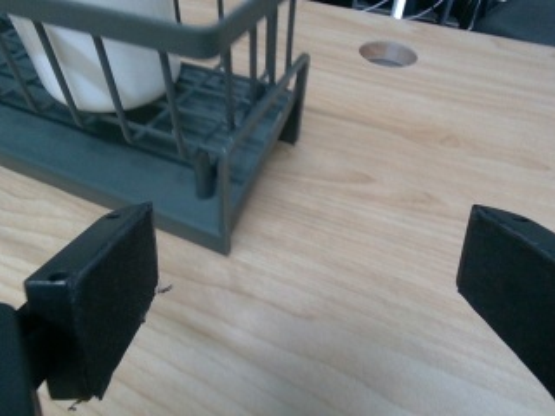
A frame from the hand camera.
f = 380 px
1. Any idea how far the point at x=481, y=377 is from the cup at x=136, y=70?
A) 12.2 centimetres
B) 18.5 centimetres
B
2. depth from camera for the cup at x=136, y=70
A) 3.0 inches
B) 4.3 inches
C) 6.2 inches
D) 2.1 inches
C
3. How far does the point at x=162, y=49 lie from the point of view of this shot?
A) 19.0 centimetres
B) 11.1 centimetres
B
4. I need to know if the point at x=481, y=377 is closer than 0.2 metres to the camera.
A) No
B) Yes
B
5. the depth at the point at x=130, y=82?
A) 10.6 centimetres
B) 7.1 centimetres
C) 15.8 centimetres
C
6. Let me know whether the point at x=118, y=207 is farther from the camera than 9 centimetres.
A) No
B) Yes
B
